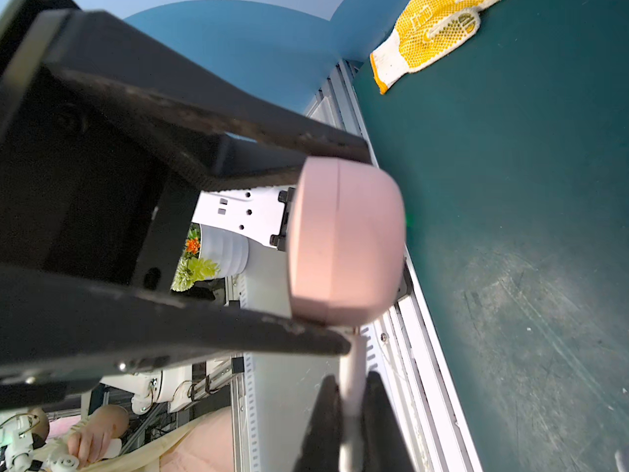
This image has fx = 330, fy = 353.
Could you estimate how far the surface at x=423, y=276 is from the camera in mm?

Approximately 397 millimetres.

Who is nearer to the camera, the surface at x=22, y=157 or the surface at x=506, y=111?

The surface at x=22, y=157.

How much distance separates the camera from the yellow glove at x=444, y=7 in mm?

Approximately 399 millimetres.

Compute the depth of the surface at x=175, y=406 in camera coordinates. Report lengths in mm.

Approximately 996 millimetres.

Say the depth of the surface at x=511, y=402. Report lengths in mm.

Approximately 301 millimetres.

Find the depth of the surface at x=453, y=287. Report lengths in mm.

Approximately 360 millimetres.

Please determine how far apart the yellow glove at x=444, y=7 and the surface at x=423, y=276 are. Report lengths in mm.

Approximately 325 millimetres.

